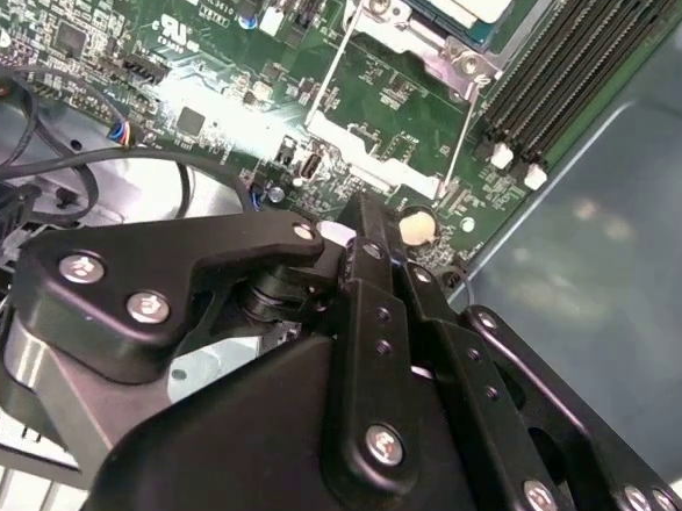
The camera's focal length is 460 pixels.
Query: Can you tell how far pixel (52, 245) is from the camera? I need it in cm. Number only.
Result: 7.0
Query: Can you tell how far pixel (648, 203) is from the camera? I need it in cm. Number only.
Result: 17.2
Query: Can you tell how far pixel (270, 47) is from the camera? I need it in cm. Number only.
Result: 19.8
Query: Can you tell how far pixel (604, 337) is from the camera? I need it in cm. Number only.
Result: 16.3
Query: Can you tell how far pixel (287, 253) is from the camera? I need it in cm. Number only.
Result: 10.7
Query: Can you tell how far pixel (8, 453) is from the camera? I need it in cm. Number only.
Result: 21.4
